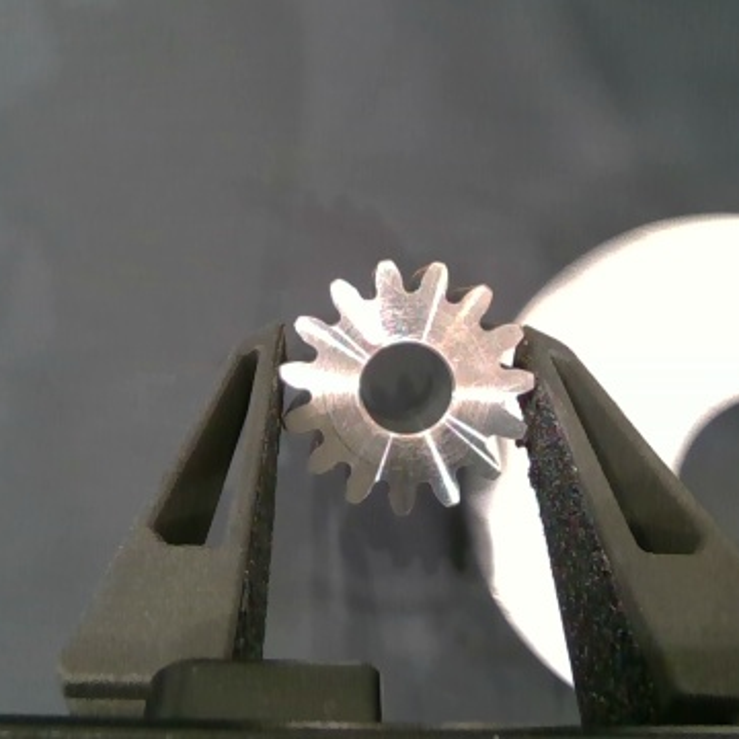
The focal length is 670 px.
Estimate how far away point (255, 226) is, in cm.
17.2
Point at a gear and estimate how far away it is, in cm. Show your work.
Position in the image: (380, 413)
Edges: (327, 470), (489, 299)
Size in pixels = sqrt((489 - 327)**2 + (470 - 299)**2) = 236 px
Physical size ~ 3.9 cm
Depth = focal length * physical size / size in pixels = 670 * 3.9 / 236 = 11.1 cm
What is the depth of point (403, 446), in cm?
10.9
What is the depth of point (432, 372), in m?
0.113
